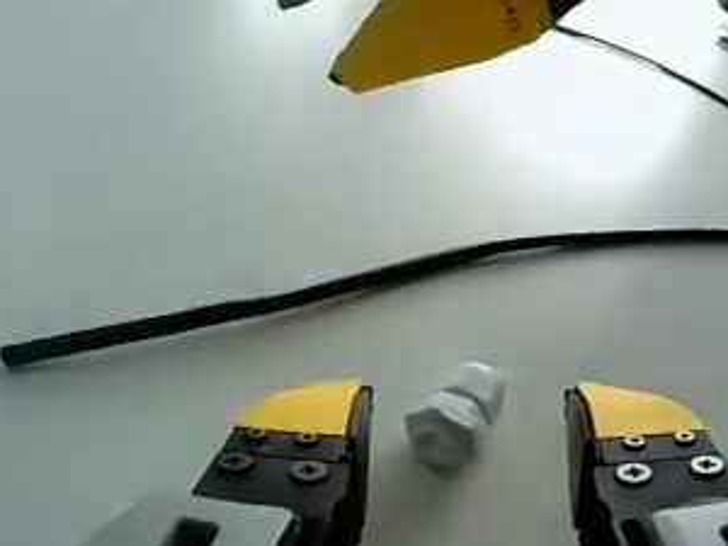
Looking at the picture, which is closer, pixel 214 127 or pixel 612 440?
pixel 612 440

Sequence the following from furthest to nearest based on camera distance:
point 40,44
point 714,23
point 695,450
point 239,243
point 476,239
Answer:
point 714,23
point 40,44
point 476,239
point 239,243
point 695,450

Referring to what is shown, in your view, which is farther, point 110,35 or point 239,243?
point 110,35

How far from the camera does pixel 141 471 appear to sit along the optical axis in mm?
130

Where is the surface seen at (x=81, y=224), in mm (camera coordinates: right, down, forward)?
(-114, -13, 184)

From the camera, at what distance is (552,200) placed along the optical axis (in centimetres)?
25.3

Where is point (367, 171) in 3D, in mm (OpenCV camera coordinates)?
(1, -48, 243)

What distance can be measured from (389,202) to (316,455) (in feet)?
0.508

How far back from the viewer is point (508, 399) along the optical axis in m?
0.168

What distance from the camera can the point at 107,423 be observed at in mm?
137

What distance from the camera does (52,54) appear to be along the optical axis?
0.260m

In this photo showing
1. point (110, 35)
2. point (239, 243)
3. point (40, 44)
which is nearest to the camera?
point (239, 243)

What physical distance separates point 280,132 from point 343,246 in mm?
82

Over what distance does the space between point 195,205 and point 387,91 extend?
15.5cm

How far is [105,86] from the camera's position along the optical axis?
0.818 ft

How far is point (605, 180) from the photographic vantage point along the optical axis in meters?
0.276

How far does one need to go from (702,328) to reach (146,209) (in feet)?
0.816

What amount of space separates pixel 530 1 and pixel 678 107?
0.404 m

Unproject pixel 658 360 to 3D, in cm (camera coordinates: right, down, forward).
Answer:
(11.8, 4.2, 18.7)

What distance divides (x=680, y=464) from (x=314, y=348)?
119 millimetres

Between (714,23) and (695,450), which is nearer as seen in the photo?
(695,450)

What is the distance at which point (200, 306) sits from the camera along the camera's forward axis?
17.3 centimetres

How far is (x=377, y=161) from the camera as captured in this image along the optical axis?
24.9 centimetres
